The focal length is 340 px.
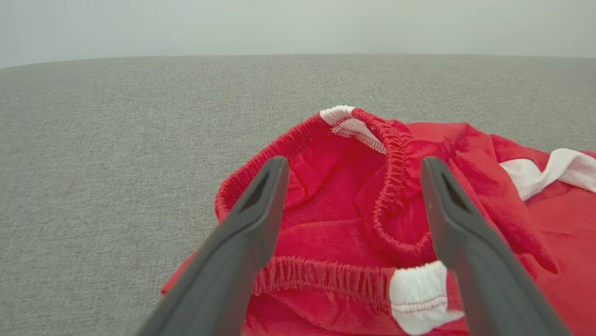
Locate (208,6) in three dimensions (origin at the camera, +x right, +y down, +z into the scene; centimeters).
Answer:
(-11.6, -21.3, 44.4)

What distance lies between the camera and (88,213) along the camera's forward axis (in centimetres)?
20.2

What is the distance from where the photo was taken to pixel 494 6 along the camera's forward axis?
18.38 inches

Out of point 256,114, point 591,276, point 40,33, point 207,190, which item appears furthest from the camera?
point 40,33

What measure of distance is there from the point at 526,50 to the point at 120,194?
62.6 cm

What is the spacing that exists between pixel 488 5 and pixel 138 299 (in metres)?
0.569

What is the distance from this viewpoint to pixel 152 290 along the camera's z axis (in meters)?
0.171

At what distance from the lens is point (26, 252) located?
18.6cm

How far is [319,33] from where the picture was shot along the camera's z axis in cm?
48.1

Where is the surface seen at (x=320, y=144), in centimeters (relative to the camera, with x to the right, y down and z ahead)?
(1.4, -1.4, 19.7)

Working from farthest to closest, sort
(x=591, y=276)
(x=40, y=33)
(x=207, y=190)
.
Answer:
(x=40, y=33) → (x=207, y=190) → (x=591, y=276)

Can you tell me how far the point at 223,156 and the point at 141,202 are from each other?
0.185 feet

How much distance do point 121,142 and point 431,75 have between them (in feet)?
0.919

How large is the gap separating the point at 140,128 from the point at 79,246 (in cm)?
9.6

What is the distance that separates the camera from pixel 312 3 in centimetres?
45.1

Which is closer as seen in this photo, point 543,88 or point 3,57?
point 543,88

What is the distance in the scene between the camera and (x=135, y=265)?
0.589 feet

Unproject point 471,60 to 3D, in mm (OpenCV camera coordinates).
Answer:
(202, -126, 358)

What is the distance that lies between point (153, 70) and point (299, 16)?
23.3 cm

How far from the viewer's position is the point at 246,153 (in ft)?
0.771

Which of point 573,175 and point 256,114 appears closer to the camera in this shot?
point 573,175

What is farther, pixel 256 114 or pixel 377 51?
pixel 377 51

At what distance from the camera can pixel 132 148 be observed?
0.239 meters
